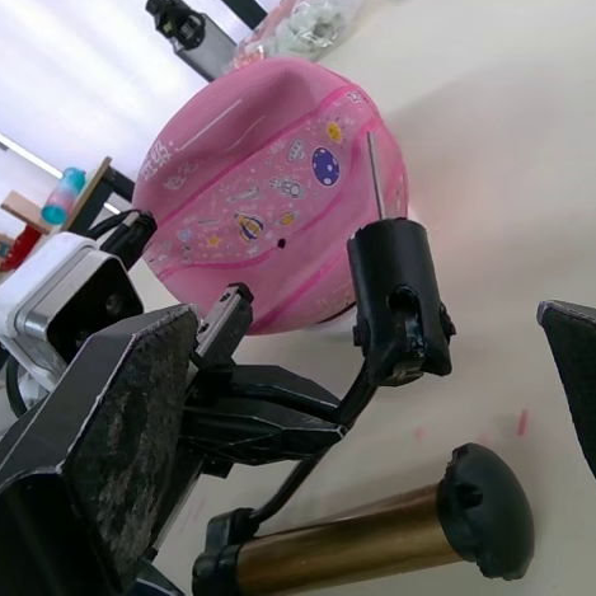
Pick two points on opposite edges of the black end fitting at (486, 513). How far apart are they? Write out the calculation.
Physical size: about 3.3 cm
Opposite edges: (442, 528), (527, 500)
Size in pixels = sqrt((527 - 442)^2 + (528 - 500)^2) = 89 px
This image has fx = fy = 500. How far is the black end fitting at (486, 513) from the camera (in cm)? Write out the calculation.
Distance = focal length * physical size / size in pixels = 500 * 3.3 / 89 = 18.5 cm
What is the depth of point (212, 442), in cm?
18.7
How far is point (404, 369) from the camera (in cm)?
11.9
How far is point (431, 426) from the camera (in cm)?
23.7
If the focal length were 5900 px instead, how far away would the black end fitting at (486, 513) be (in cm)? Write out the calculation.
Distance = focal length * physical size / size in pixels = 5900 * 3.3 / 89 = 218.8 cm
